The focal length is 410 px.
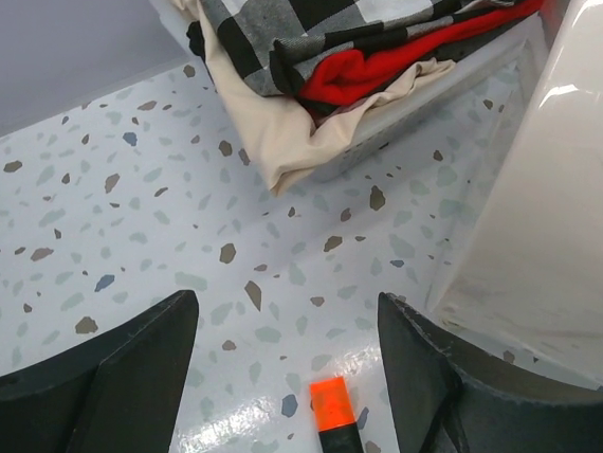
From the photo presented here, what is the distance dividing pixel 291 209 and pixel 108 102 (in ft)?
0.808

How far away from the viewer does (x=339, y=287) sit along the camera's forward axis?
1.109 feet

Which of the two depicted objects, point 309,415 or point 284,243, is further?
point 284,243

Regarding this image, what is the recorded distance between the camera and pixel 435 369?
0.278ft

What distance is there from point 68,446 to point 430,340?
75 millimetres

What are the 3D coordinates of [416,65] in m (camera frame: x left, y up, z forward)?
(-0.075, 0.106, 0.270)

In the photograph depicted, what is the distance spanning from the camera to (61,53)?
16.86 inches

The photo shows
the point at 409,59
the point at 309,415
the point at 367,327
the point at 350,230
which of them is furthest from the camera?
the point at 350,230

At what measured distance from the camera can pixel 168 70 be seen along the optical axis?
46.5cm

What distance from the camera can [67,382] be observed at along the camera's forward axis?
71mm

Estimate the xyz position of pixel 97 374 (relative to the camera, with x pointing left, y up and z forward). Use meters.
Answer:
(0.039, -0.028, 0.078)

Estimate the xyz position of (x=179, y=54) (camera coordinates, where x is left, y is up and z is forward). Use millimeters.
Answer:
(139, 196, 473)

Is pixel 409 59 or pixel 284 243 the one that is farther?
pixel 284 243

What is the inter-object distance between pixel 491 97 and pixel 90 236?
1.340ft

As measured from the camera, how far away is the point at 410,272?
0.338 metres

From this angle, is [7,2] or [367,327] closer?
[367,327]

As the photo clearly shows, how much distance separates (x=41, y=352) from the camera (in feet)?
1.104

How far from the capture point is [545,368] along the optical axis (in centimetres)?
29.4

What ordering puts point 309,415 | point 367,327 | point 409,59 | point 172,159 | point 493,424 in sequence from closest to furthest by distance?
1. point 493,424
2. point 409,59
3. point 309,415
4. point 367,327
5. point 172,159

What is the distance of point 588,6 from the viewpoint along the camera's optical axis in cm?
11.1

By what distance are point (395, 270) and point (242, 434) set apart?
17.1cm

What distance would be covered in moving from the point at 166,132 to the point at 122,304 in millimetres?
179

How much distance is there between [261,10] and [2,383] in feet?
0.888
